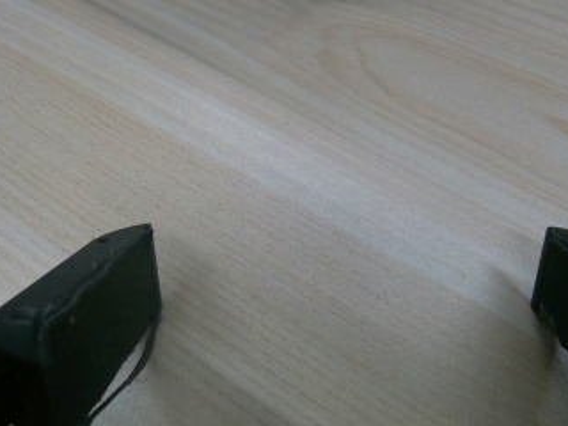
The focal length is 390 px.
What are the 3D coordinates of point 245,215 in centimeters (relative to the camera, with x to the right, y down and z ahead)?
(-1.0, 0.1, 11.0)

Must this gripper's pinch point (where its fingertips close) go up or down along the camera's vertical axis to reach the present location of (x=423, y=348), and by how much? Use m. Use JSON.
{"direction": "down", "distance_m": 0.026}

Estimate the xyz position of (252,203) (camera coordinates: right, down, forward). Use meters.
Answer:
(-0.009, -0.003, 0.112)

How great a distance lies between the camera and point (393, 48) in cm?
13.8

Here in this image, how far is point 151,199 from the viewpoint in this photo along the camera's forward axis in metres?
0.12

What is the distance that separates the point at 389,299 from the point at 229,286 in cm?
4.1

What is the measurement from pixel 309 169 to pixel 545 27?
0.365ft

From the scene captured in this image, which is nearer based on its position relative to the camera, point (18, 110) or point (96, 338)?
point (96, 338)

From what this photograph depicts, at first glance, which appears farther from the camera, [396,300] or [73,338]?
[396,300]

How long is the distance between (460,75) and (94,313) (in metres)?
0.13

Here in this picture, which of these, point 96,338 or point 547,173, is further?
point 547,173

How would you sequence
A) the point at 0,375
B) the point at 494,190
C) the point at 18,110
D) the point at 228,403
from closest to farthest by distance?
the point at 0,375, the point at 228,403, the point at 494,190, the point at 18,110

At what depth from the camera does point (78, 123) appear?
13.0cm

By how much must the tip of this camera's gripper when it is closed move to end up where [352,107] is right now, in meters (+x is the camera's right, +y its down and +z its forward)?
(0.006, -0.041, 0.015)

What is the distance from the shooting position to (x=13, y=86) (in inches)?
5.48

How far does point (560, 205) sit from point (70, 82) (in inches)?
6.41

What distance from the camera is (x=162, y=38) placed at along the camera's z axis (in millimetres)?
147

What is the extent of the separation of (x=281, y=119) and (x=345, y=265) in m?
0.05

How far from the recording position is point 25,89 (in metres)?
0.14

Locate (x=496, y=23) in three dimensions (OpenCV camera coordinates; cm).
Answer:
(8.2, -7.3, 14.2)

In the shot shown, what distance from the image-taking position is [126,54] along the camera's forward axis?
0.472 feet

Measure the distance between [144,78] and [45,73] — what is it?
1.41 inches

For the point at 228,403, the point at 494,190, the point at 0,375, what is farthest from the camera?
the point at 494,190

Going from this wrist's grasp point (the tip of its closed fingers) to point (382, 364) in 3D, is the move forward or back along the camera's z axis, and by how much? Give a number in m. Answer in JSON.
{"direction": "back", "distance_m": 0.022}

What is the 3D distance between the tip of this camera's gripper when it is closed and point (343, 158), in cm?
2.4

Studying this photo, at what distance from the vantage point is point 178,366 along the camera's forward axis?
9.3cm

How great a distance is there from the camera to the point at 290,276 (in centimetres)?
10.1
